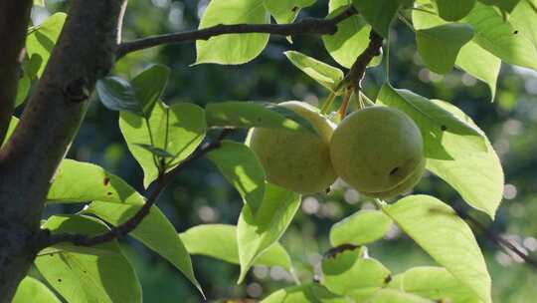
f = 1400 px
What is the distance between the camera and the sunlit leaf near (149,233)? No need to be exact.

Close to 0.87 m.

Quick check: how far is the green leaf near (453,149) from the tree branch near (241,28)? No need to be exact.

About 0.16 m apart.

Distance of the pear near (378,151) from the lens? No need to be exact.

Roughly 0.88 m from the viewpoint.

Work out how far the pear near (378,151) is from the sunlit leaf near (149,233). No need to be exact.

~0.15 m

Compute the depth of the tree branch near (241,28) in camera coordinates. No need to be exact.

Roughly 0.82 m from the viewpoint.

